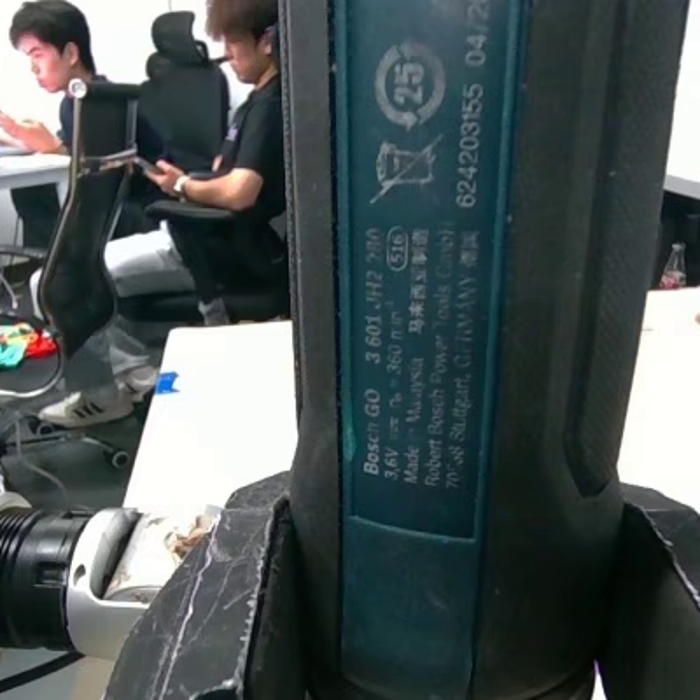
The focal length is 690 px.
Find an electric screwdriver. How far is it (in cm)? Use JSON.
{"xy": [476, 165], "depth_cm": 5.7}
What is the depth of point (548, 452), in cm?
6.4
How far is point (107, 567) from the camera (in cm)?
27.9
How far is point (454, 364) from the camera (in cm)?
6.1
